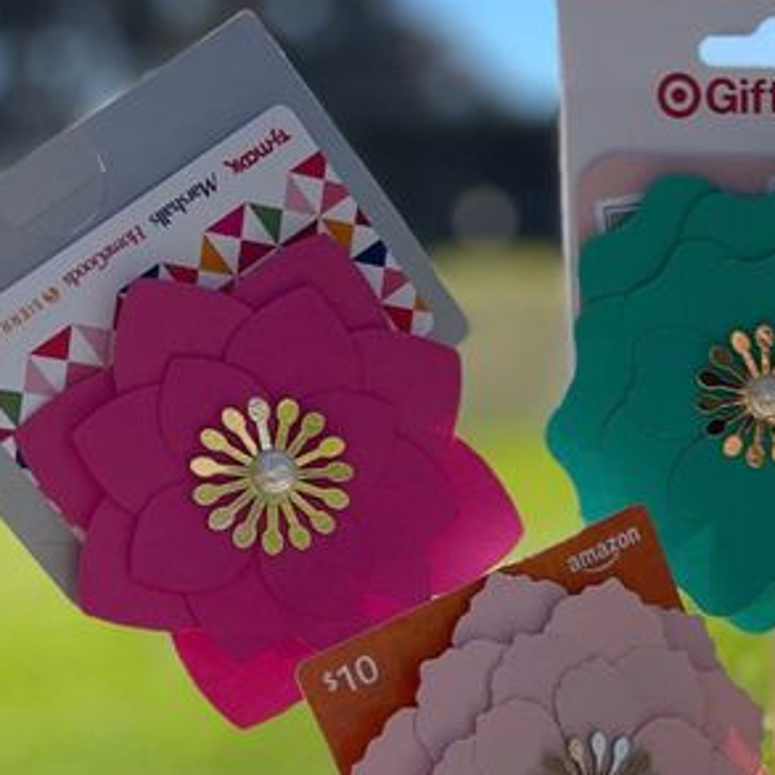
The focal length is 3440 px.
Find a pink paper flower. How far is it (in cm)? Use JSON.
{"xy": [268, 472], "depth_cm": 69.7}
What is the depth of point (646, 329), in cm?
70.0
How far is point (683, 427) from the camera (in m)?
0.70
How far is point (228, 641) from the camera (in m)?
0.70
